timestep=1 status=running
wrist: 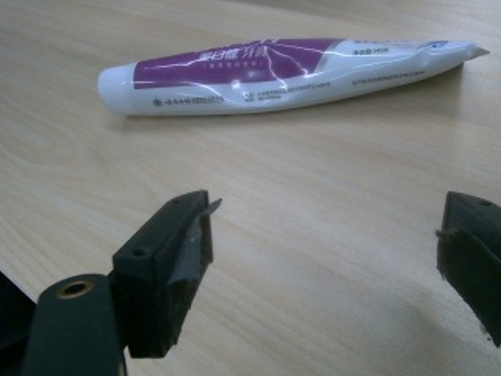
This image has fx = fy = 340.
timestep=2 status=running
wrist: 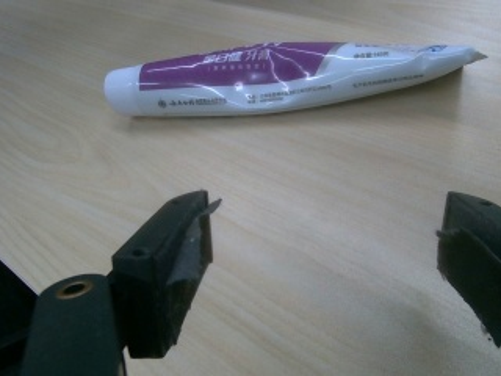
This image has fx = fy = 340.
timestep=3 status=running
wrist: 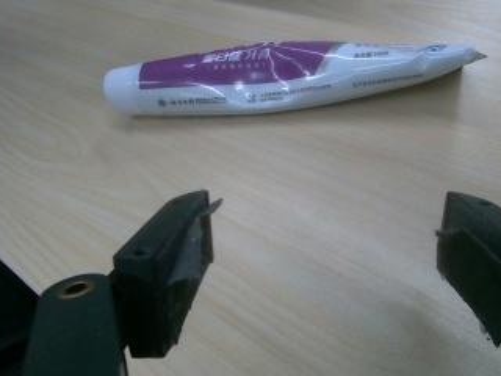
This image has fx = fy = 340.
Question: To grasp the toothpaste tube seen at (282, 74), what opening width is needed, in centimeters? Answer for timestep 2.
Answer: approx. 3.4 cm

